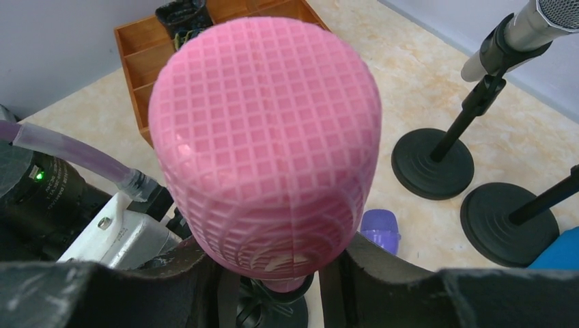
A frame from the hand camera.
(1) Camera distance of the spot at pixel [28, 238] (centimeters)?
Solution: 17.5 centimeters
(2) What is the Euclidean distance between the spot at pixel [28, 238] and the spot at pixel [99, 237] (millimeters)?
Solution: 90 millimeters
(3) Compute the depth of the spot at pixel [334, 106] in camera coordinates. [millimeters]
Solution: 60 millimeters
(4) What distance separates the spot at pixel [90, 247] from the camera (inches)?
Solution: 4.9 inches
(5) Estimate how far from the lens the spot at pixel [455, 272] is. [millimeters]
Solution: 34 millimeters
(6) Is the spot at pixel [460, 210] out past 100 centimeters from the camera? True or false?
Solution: False
